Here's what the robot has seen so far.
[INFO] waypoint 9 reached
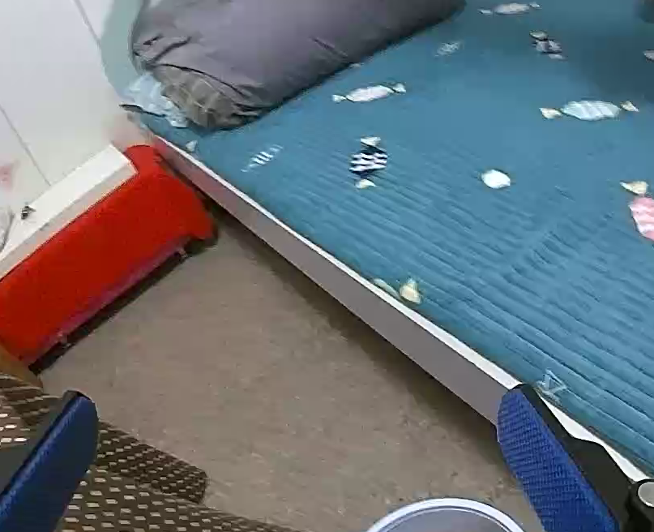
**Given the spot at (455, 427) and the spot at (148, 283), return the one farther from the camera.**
spot at (148, 283)

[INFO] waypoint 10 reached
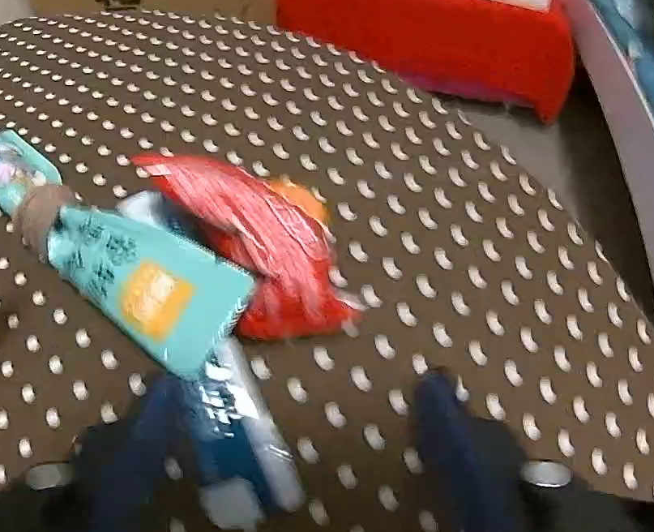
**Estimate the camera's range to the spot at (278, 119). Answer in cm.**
18.7

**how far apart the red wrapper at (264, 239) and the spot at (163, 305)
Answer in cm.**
3.1

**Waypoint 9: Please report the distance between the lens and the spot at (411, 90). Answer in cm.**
102.2

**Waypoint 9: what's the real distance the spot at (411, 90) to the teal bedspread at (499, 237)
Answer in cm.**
52.0

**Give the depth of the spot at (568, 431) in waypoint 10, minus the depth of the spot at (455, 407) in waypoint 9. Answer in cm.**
-82.0

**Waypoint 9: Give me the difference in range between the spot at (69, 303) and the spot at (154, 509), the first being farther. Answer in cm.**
109.4

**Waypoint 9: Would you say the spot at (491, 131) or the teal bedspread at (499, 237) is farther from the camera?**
spot at (491, 131)

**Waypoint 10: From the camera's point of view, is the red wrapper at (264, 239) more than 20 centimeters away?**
No

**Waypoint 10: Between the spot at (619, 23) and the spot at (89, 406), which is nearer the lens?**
spot at (89, 406)

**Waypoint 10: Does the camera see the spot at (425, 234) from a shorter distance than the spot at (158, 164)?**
No

